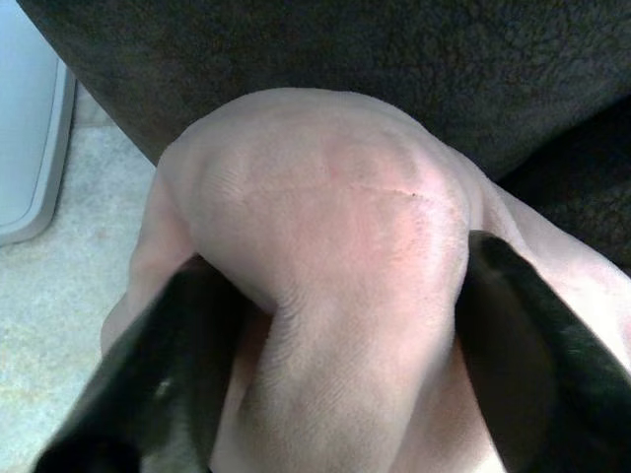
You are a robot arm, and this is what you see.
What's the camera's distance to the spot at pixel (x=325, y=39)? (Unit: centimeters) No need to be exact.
around 10 centimeters
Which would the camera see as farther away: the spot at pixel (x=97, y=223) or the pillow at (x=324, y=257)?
the spot at pixel (x=97, y=223)
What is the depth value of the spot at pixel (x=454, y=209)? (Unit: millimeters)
around 72 millimeters
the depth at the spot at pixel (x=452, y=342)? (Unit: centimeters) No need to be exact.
around 7 centimeters
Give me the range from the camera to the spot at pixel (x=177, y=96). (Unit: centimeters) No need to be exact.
around 14 centimeters
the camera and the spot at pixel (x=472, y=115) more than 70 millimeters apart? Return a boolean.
true
